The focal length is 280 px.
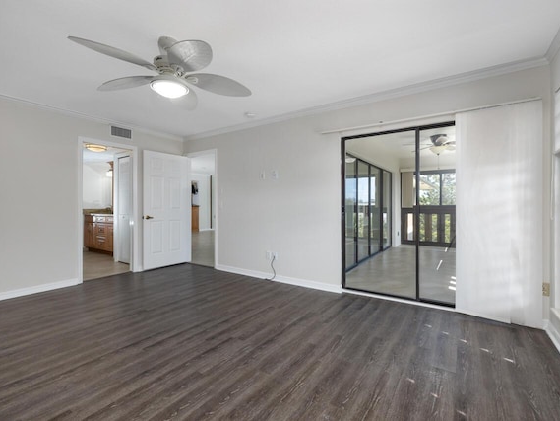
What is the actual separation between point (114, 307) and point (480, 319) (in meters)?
3.88

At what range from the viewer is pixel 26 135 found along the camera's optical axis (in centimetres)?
371

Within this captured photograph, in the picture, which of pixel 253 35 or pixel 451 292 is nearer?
pixel 253 35

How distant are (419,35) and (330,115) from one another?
1647mm

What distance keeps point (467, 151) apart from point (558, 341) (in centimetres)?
177

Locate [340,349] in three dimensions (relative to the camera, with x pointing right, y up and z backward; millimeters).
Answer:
(485, -1111, -2219)

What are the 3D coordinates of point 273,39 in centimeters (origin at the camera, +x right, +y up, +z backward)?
(-5, 137, -226)

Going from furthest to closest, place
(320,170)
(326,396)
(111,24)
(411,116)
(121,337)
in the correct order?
1. (320,170)
2. (411,116)
3. (121,337)
4. (111,24)
5. (326,396)

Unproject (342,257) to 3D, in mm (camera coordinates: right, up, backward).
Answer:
(834, -629, -3693)

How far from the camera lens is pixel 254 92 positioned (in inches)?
131

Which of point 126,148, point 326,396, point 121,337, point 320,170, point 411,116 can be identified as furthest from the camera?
point 126,148

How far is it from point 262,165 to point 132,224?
2537 millimetres

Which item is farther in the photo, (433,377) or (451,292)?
(451,292)

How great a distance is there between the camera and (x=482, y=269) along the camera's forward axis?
2680mm

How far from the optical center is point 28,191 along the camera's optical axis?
3.73 metres

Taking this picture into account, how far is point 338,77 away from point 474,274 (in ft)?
8.02

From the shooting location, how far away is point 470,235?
2745mm

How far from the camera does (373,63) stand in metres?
2.61

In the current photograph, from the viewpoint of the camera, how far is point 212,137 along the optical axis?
516 cm

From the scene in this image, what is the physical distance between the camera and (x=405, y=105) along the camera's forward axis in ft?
10.4

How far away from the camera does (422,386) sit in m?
1.74

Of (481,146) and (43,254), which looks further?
(43,254)

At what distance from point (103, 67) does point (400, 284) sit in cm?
431
